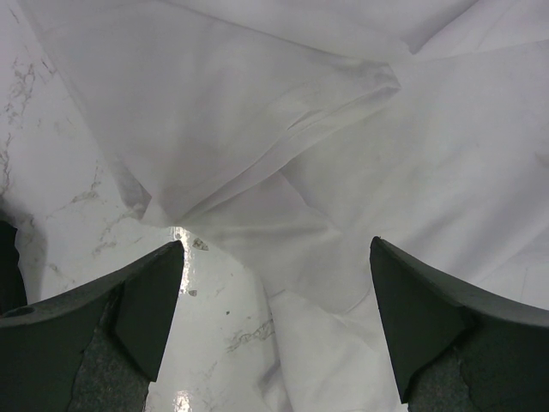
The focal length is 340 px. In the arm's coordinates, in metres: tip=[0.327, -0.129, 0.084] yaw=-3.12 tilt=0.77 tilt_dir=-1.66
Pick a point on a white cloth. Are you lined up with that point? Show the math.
White cloth: pixel (199, 103)
Spot straight below the gripper: (265, 223)
Offset right in the image ≈ -0.040 m
Offset up in the image ≈ 0.075 m
Image right, in the arm's axes = (cos(yaw), sin(yaw)) = (cos(-3.12), sin(-3.12)) = (-1.000, -0.022)
Image up, in the arm's axes = (-sin(yaw), cos(yaw)) = (0.022, -1.000)
Move = offset right × image right + offset up × image up = -0.040 × (-1.000, -0.022) + 0.075 × (0.022, -1.000) = (0.042, -0.074) m
Goal = tip + move = (0.327, -0.129) + (0.042, -0.074) = (0.369, -0.203) m
Distance to move = √(0.042² + (-0.074)²) = 0.085 m
Lined up (within 0.02 m)? 0.085 ≥ 0.02, so no
